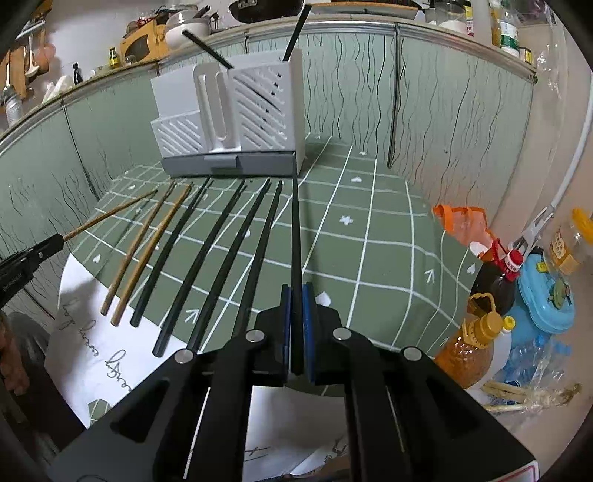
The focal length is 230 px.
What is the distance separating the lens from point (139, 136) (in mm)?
709

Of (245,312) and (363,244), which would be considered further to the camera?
(363,244)

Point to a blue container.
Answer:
(545, 297)

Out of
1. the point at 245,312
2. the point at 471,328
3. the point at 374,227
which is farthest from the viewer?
the point at 471,328

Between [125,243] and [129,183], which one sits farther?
[129,183]

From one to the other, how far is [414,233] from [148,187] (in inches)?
16.27

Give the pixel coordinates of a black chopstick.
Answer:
(295,230)

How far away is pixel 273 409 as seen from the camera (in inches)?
4.63

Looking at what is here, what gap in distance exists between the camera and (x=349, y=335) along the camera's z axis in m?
0.08

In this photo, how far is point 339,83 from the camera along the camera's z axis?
0.53 metres

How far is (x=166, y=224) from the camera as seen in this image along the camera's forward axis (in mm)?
255

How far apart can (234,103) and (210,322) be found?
0.26 meters

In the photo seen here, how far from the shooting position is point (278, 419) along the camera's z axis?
0.377 feet

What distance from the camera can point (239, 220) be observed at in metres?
0.25

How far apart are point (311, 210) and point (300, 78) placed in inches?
7.38

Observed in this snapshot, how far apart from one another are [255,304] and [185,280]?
0.243ft

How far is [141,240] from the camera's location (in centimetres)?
24.1

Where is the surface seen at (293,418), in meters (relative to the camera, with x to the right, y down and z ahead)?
(-0.001, 0.121, 0.117)

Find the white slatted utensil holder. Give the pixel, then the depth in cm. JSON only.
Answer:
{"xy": [237, 122], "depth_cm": 27.8}

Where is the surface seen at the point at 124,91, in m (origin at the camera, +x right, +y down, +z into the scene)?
(-0.648, -0.555, 0.552)
